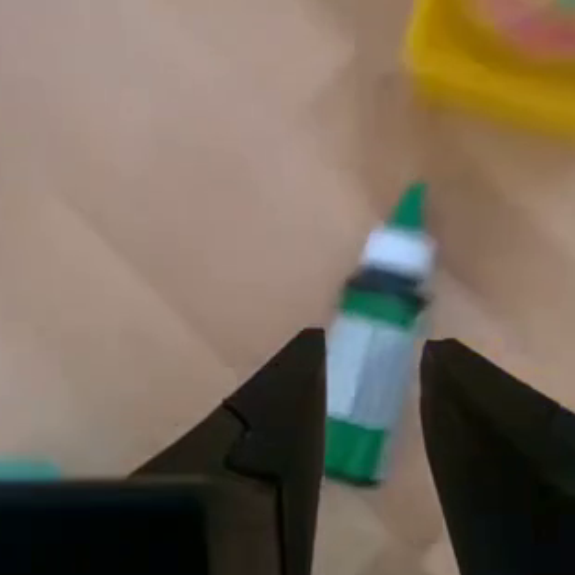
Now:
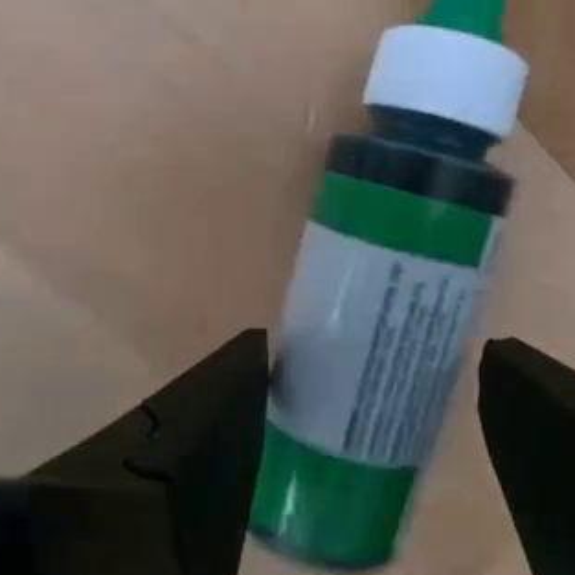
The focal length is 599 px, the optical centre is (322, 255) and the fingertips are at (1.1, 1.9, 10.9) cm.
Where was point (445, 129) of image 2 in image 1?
[398, 276]
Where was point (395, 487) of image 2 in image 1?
[376, 439]
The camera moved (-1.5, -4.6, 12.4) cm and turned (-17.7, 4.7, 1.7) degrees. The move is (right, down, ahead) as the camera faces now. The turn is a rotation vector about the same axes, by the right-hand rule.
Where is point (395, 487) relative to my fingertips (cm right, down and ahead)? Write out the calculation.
In image 1: (376, 439)
Lens distortion: small
Corrected for the turn = (376, 439) rotated by (17.7, -4.7, -1.7) degrees = (328, 247)
Shift in y = 247 - 487 = -240 px
Pixels from centre = 247 - 255 = -8 px
Depth = (focal length · move down - pixels from centre · move ahead) / shift = (599 · (-4.6) - (-8) · 12.4) / (-240) = (-2755.4 - (-99.2)) / (-240) = -2656.2 / (-240) = 11.1 cm
Right of the camera = (x - centre x) · depth / focal length = (395 - 322) · 11.1 / 599 = 1.4 cm
Down from the camera = (y - centre y) · depth / focal length = (487 - 255) · 11.1 / 599 = 4.3 cm
From the fingertips = (right, down, depth) - fingertips = (1.4, 4.3, 11.1) - (1.1, 1.9, 10.9) = (0.3, 2.4, 0.2) cm
Between the fingers? no
